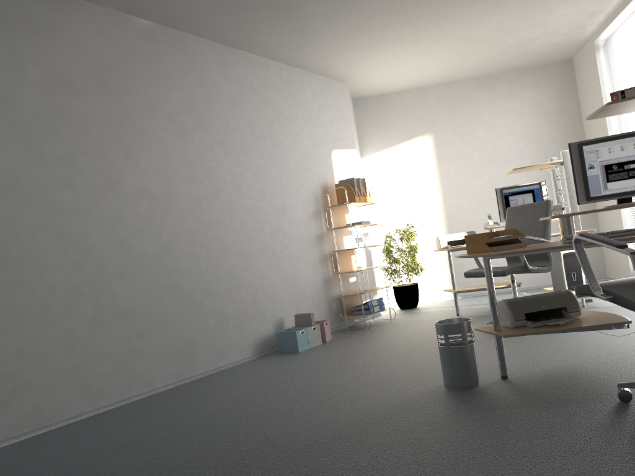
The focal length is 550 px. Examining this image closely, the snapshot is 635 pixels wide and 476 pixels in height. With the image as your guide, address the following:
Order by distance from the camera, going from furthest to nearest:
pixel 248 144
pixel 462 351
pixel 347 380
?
pixel 248 144 → pixel 347 380 → pixel 462 351

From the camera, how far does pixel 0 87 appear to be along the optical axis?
3.53m

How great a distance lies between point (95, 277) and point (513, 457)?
299 cm

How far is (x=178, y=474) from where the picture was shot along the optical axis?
2.38 m

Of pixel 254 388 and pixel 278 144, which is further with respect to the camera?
pixel 278 144

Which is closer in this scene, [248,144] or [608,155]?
[608,155]

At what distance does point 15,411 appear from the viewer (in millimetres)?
3347

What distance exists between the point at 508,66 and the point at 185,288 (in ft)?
17.4

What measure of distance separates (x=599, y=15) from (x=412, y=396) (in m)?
5.03

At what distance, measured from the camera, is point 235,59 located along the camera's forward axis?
17.7ft

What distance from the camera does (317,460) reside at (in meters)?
2.31

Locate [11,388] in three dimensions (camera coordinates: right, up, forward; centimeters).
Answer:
(-186, -92, 335)

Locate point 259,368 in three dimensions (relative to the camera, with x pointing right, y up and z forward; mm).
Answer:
(-478, -1077, 4537)

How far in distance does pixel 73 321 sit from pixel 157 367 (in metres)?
0.78

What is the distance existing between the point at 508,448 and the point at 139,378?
2820 mm

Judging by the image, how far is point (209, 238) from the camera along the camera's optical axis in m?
4.81

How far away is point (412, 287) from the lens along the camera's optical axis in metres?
7.09

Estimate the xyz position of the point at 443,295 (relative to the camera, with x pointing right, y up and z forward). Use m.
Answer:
(1.74, -0.80, 7.63)

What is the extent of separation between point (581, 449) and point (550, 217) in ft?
5.05

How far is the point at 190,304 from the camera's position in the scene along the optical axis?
4.54m

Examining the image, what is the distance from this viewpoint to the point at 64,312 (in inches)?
145

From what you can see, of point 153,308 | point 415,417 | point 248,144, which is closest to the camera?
point 415,417

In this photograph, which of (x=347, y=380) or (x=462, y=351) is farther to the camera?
(x=347, y=380)
